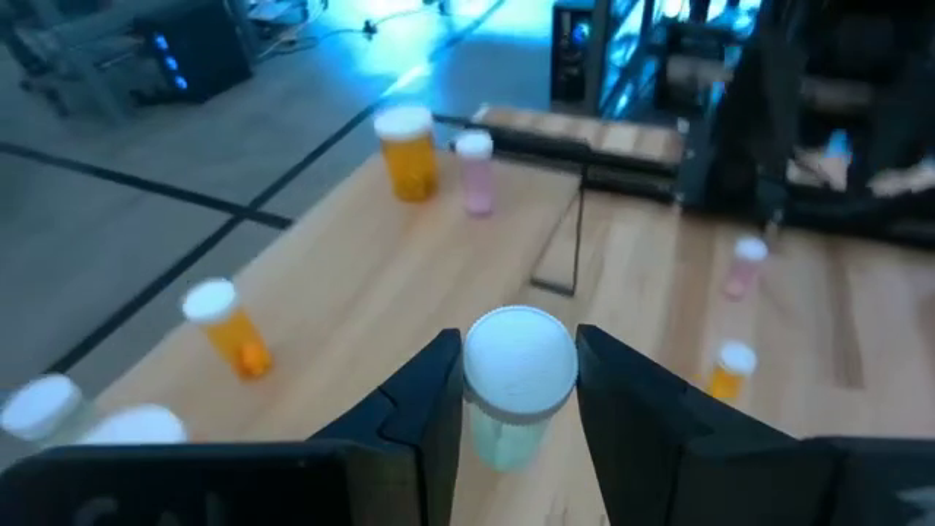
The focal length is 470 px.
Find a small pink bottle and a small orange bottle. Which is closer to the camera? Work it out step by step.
Small pink bottle: at (472, 143), depth ≈ 33.8 cm
Small orange bottle: at (212, 309), depth ≈ 23.9 cm
Compare the depths: 23.9 < 33.8
Closer to the camera: small orange bottle
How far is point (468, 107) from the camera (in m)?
2.574
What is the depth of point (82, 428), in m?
0.213
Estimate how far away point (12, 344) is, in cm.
157.8
